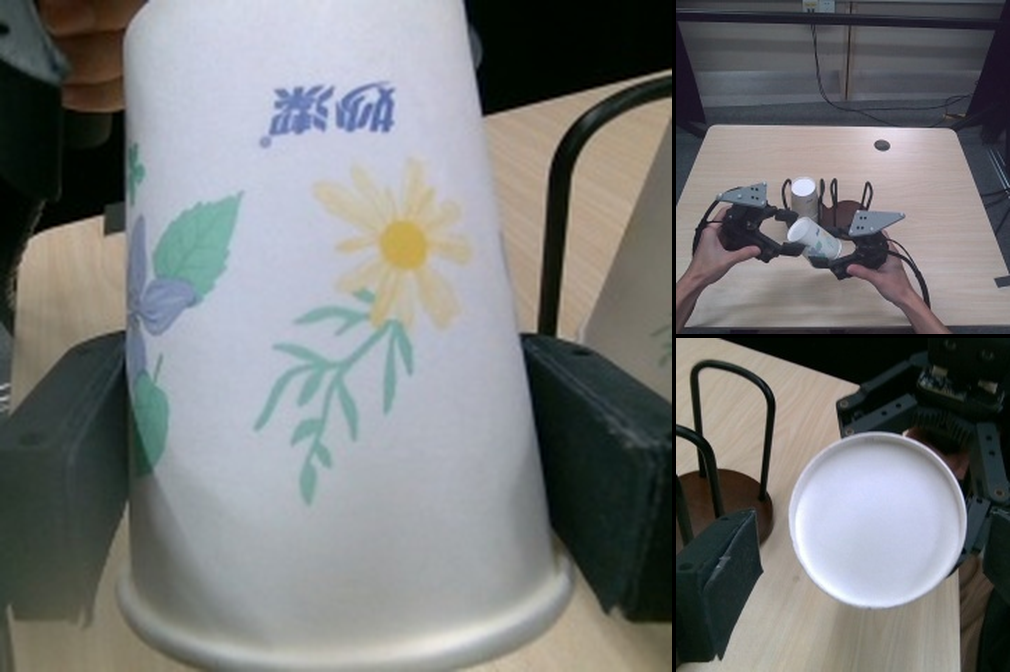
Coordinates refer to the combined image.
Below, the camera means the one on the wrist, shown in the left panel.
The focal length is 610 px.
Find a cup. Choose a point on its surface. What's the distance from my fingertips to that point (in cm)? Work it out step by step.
Where the fingertips would meet: at (320, 381), depth: about 11.2 cm
Cup: at (312, 281), depth: about 6.0 cm
Ahead = object depth - fingertip depth = 6.0 - 11.2 = -5.2 cm
Right of the fingertips: about -0.5 cm
Down from the fingertips: about -1.4 cm
Distance = sqrt(ahead^2 + right^2 + down^2) = sqrt((-5.2)^2 + (-0.5)^2 + (-1.4)^2) = 5.4 cm
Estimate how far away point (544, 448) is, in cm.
7.8
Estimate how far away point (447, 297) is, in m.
0.063
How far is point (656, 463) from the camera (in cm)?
6.0
